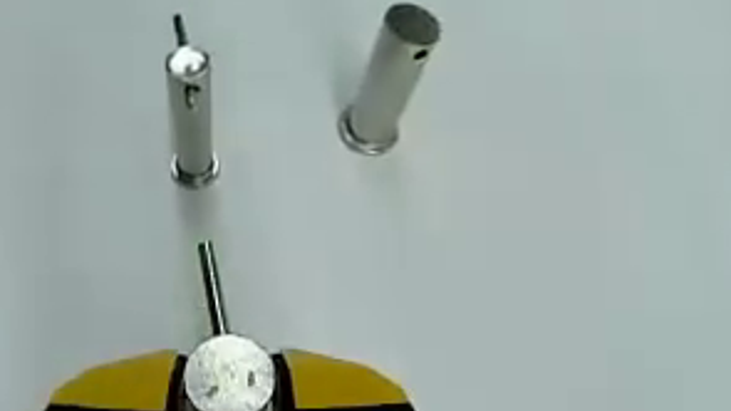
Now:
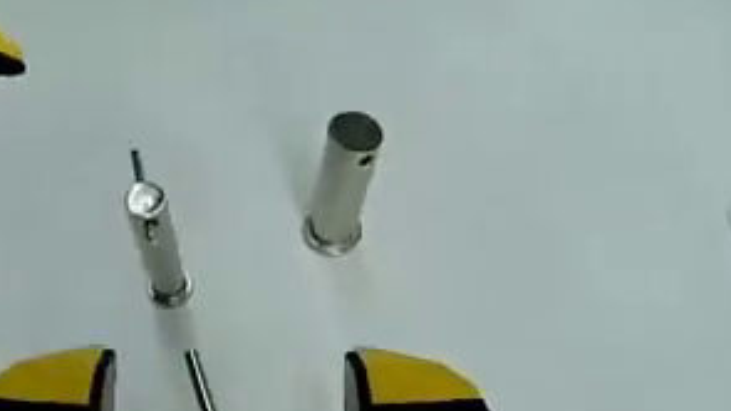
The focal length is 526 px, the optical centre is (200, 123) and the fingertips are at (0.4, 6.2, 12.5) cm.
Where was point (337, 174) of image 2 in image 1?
[386, 67]
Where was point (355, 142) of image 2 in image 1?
[412, 34]
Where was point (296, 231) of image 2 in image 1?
[331, 125]
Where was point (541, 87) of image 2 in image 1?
[580, 28]
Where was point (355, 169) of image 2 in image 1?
[407, 63]
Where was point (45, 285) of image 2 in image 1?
[62, 157]
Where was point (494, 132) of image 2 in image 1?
[533, 61]
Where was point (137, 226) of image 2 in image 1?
[176, 91]
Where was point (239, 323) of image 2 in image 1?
[263, 215]
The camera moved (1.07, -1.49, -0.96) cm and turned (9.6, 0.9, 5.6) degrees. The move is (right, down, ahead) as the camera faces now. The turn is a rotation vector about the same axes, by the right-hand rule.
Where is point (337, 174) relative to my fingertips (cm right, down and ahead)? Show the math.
In image 1: (386, 67)
Lens distortion: too large to triangulate
Depth by eye ≈ 18.2 cm
Right of the camera ≈ 4.9 cm
Down from the camera ≈ 1.8 cm
From the fingertips = (right, down, depth) − fingertips = (4.9, 1.8, 18.2) − (0.4, 6.2, 12.5) = (4.5, -4.4, 5.7) cm
Is that point where the fingertips would close? no
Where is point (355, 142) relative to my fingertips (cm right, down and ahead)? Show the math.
In image 1: (412, 34)
Lens distortion: too large to triangulate
Depth by eye ≈ 17.1 cm
Right of the camera ≈ 5.2 cm
Down from the camera ≈ 0.6 cm
From the fingertips = (right, down, depth) − fingertips = (5.2, 0.6, 17.1) − (0.4, 6.2, 12.5) = (4.8, -5.6, 4.6) cm
Is that point where the fingertips would close? no
